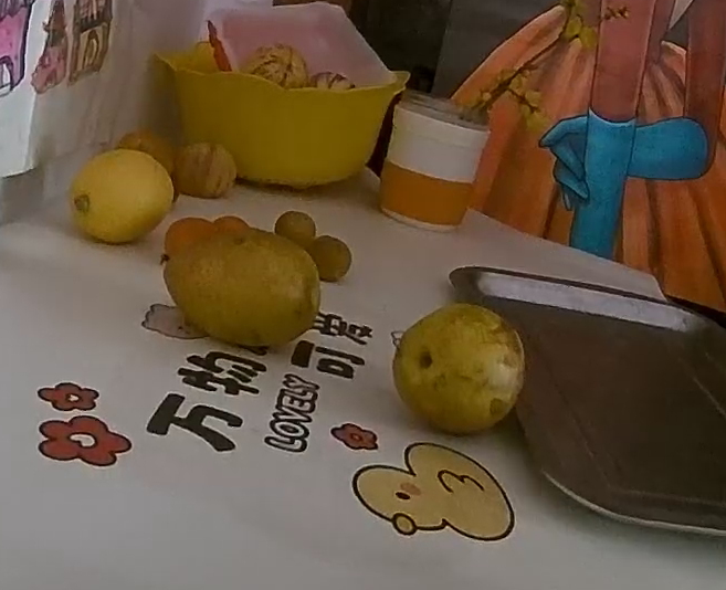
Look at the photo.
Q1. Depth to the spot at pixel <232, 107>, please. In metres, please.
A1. 0.628 m or so.

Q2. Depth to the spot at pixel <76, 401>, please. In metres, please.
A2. 0.278 m or so.

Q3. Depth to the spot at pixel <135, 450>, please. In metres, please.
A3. 0.259 m or so.

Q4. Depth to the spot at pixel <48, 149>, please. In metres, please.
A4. 0.464 m or so.

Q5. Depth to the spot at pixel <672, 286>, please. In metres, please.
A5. 1.152 m or so.

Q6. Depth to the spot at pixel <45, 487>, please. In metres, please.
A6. 0.225 m or so.

